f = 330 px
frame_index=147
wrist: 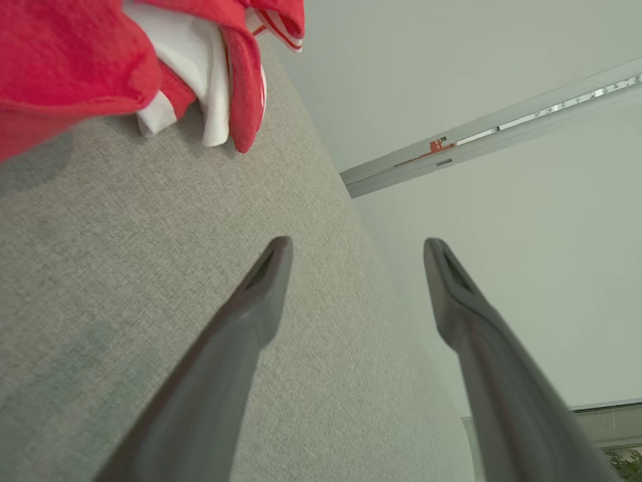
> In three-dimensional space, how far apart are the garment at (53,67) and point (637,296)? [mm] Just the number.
1161
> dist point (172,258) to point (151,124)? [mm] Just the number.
68
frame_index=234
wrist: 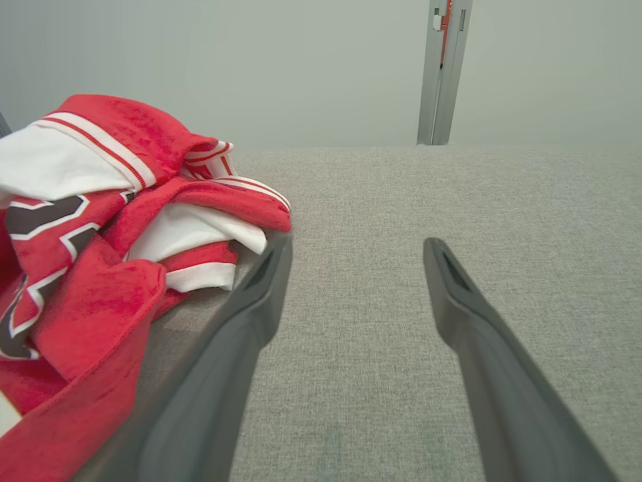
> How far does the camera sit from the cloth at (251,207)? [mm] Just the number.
243
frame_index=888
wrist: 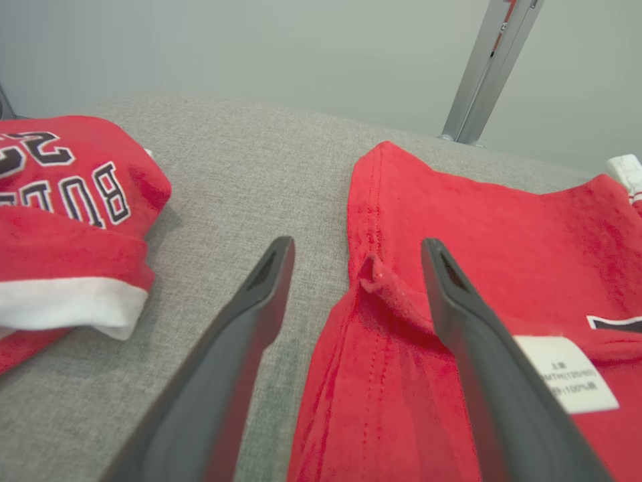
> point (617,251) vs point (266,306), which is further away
point (617,251)
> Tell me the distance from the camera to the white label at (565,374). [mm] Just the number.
112
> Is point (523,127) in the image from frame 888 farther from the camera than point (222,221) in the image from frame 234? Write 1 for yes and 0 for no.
1
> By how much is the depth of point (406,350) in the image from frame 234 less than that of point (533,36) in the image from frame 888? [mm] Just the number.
277
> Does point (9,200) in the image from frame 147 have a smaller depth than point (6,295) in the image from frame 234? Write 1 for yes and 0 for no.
1
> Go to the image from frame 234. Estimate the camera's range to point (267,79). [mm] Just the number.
679
